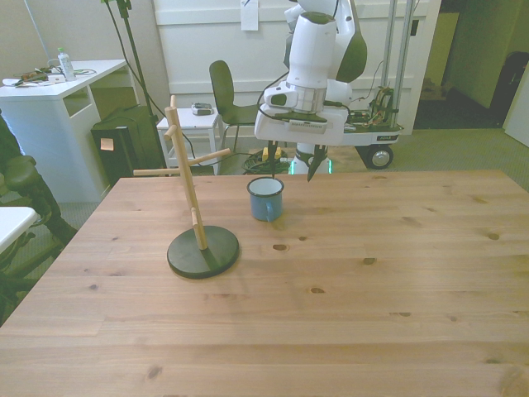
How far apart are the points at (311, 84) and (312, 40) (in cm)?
7.9
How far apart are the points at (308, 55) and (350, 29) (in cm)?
19.2
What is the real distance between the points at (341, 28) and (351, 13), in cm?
3.6
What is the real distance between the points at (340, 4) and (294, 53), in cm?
24.8
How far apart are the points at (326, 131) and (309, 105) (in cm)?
8.2
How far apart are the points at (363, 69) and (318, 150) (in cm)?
19.8
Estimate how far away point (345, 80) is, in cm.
71.3
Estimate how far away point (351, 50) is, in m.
0.672
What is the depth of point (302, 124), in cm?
69.7
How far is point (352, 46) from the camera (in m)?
0.673
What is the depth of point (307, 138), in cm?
71.1
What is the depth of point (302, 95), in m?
0.639
